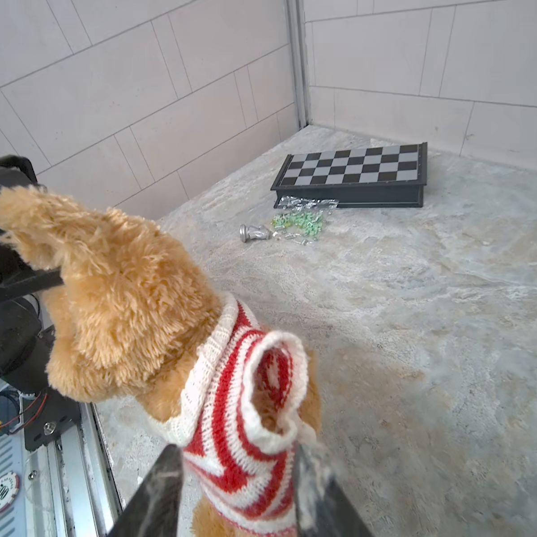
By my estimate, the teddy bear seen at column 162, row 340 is 0.150 metres from the camera.
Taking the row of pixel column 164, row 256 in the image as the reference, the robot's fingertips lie below it.
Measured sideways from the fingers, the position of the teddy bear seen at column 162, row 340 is 0.033 metres to the left.
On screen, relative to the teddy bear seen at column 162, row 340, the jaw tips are lower.
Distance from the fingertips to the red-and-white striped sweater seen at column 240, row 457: 0.035 metres.
